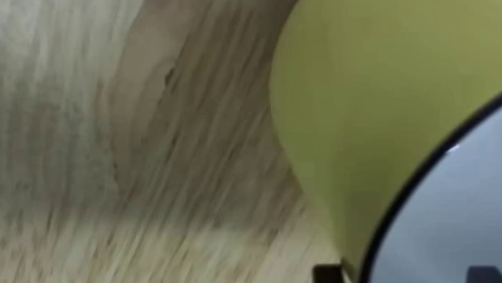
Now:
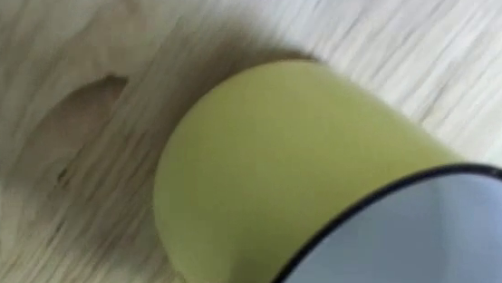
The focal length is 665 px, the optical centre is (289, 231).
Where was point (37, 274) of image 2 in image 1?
[159, 198]
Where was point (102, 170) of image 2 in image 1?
[211, 66]
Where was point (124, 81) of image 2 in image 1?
out of view
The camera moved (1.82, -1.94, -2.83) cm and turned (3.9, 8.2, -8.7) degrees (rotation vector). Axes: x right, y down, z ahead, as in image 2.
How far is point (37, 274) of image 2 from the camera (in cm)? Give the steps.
In image 1: (159, 198)
Lens distortion: small
Without the rotation = (159, 198) rotated by (-3.9, -8.2, 8.7) degrees = (61, 215)
Parallax in y = 215 − 274 = -59 px
Pixels from centre = 215 − 231 = -16 px
Depth = (focal length × move down − pixels from centre × move ahead) ÷ parallax = (665 × (-1.94) − (-16) × (-2.83)) ÷ (-59) = (-1290.1 − 45.28) ÷ (-59) = -1335.38 ÷ (-59) = 22.6 cm
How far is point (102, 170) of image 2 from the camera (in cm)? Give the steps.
In image 1: (211, 66)
Lens distortion: small
Without the rotation = (211, 66) rotated by (-3.9, -8.2, 8.7) degrees = (138, 93)
Parallax in y = 93 − 170 = -77 px
Pixels from centre = 93 − 231 = -138 px
Depth = (focal length × move down − pixels from centre × move ahead) ÷ parallax = (665 × (-1.94) − (-138) × (-2.83)) ÷ (-77) = (-1290.1 − 390.54) ÷ (-77) = -1680.64 ÷ (-77) = 21.8 cm
